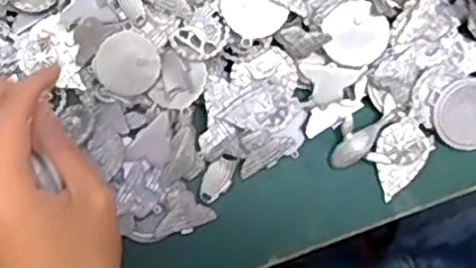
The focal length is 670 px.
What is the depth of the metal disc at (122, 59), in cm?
38.8
